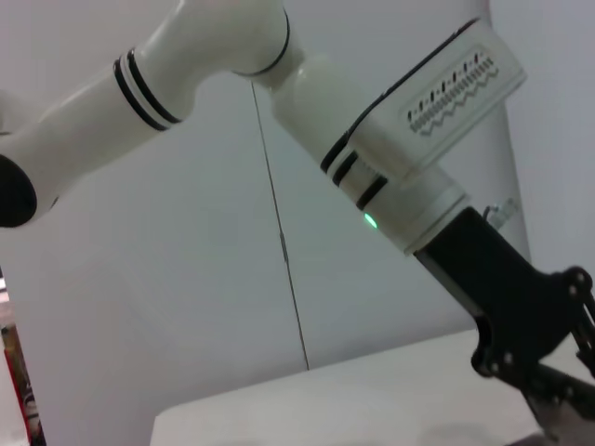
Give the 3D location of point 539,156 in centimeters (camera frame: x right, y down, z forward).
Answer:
(33.0, -9.6, 79.4)

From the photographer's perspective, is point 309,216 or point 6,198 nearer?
point 6,198

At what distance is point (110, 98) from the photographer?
1.251ft

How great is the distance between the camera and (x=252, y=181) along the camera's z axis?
0.808 meters

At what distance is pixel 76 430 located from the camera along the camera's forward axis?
2.604 feet

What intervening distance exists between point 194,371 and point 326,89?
1.835 feet

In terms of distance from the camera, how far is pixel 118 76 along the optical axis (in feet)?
1.240

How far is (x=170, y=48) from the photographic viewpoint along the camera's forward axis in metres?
0.361

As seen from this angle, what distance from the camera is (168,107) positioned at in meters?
0.384

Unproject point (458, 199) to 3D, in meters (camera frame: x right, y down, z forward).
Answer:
(0.100, -0.017, 0.363)

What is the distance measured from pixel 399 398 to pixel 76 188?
1.652 ft

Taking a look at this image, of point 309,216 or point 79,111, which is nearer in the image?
point 79,111

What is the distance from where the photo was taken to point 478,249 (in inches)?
13.91

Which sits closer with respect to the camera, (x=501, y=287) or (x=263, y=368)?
(x=501, y=287)

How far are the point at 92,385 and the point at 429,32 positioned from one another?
2.272 ft

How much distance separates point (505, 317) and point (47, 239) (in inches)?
24.91

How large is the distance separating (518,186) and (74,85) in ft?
2.140

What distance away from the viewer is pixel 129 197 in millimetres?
783

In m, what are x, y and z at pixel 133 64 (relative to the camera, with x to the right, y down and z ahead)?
(-0.112, -0.106, 0.374)

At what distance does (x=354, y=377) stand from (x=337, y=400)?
0.066m

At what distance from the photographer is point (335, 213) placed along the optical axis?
830 millimetres
